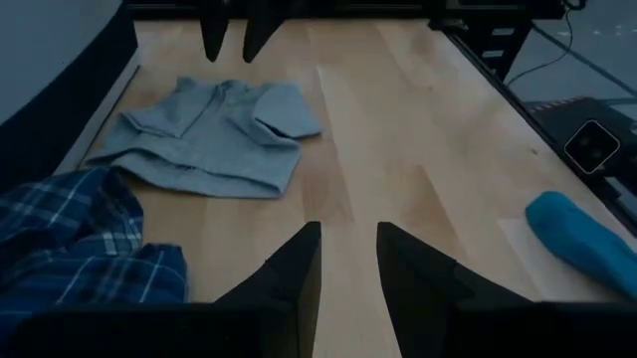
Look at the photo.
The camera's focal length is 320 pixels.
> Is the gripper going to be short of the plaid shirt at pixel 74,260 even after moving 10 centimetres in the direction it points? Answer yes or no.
No.
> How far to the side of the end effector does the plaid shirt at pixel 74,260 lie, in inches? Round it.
left: 6
